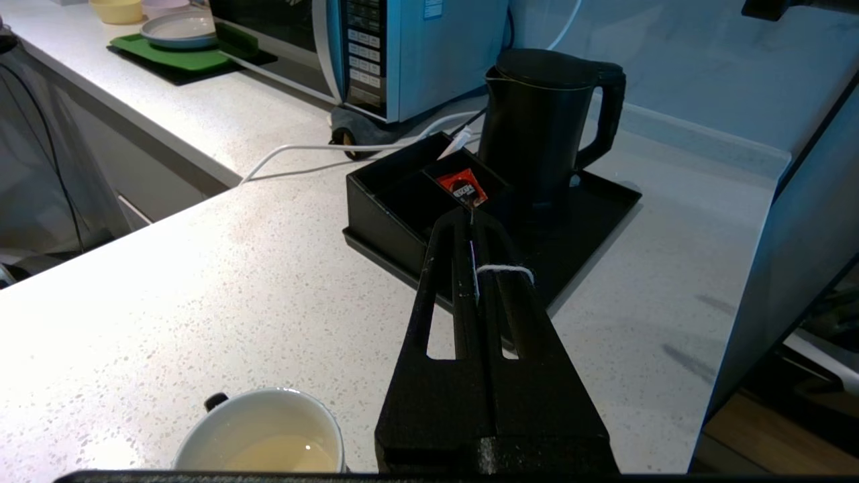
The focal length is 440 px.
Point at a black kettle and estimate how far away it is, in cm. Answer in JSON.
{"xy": [541, 81], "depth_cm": 46.3}
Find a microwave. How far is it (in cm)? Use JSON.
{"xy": [383, 56], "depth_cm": 63.3}
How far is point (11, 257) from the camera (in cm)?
127.5
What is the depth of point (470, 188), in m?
0.539
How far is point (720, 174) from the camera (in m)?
0.703
